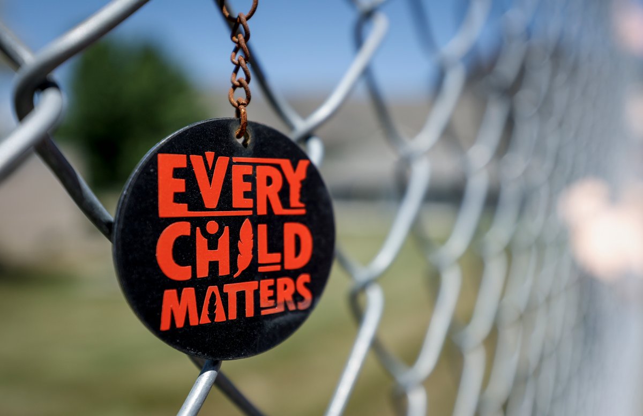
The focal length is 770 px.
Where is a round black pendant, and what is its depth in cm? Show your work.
Location: (224, 239)
Opposite edges: (209, 357), (238, 120)
Size in the image = sqrt((238 - 209)**2 + (357 - 120)**2) = 239 px
Real size ~ 4.5 cm
Distance from the camera = focal length * real size / size in the image = 770 * 4.5 / 239 = 14.5 cm
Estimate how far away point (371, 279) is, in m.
0.216
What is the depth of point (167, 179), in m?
0.136
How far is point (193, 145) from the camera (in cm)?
13.9
